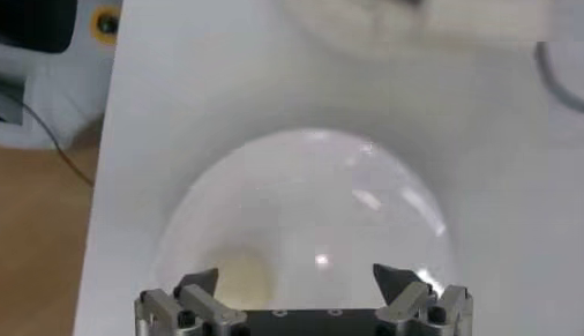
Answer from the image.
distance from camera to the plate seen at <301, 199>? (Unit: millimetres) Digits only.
400
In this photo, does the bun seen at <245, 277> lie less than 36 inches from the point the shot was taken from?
yes
